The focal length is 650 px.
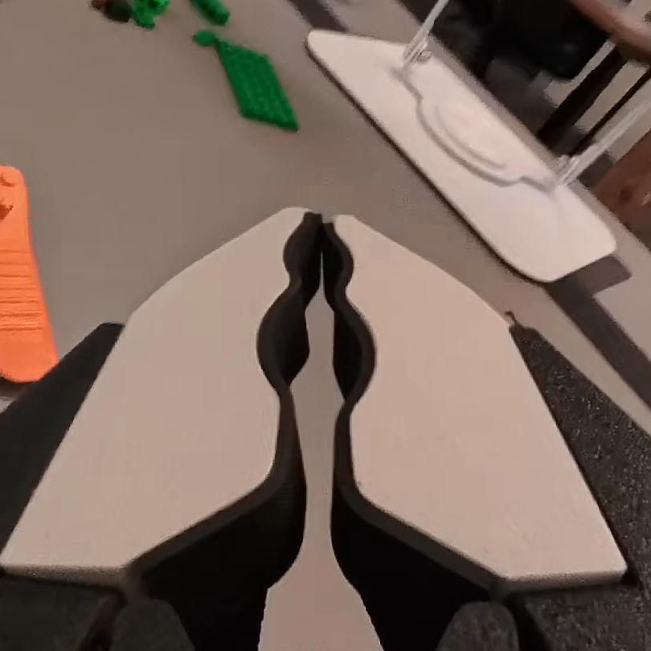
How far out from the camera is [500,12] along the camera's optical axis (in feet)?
5.29

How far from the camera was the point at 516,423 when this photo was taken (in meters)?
0.08

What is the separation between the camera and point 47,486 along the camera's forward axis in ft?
0.24

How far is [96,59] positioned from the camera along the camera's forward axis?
0.892 feet

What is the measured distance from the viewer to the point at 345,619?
175mm

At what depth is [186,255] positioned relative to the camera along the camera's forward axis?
227 millimetres

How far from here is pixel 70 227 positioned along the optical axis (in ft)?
0.68

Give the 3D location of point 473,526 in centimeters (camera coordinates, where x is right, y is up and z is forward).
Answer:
(1.5, -2.0, 7.0)

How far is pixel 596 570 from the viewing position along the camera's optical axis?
0.07 metres

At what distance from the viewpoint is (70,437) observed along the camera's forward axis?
7.8 centimetres
